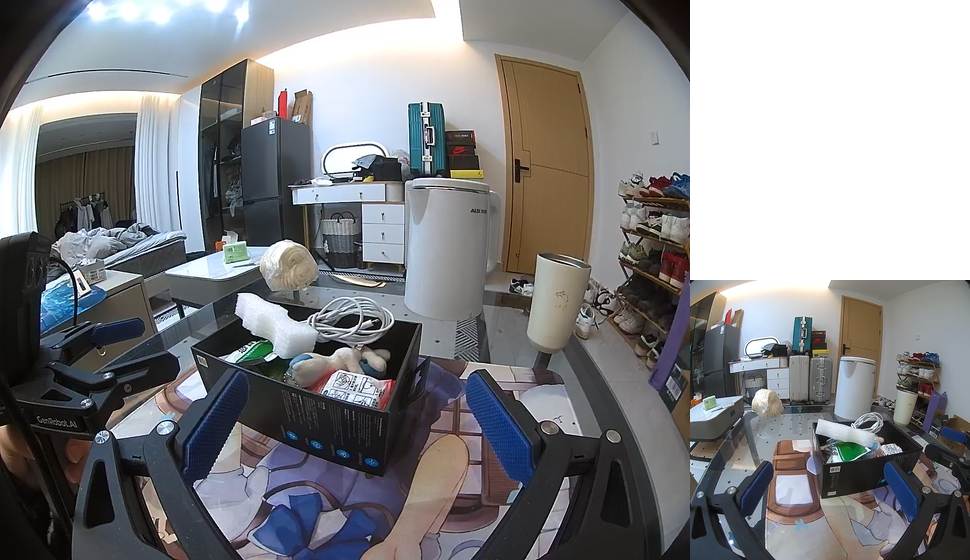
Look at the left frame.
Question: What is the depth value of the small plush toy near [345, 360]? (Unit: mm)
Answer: That's 222mm.

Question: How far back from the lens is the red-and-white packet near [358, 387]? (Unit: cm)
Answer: Close to 19.1cm.

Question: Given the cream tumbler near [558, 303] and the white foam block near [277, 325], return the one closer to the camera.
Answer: The white foam block is the nearer one.

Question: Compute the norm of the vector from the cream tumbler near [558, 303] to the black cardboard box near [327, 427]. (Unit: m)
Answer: It comes to 0.305m.

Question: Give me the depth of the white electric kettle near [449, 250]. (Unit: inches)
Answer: The white electric kettle near [449, 250] sits about 14.8in away.

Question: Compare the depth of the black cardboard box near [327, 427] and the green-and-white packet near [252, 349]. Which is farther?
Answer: The green-and-white packet is deeper.

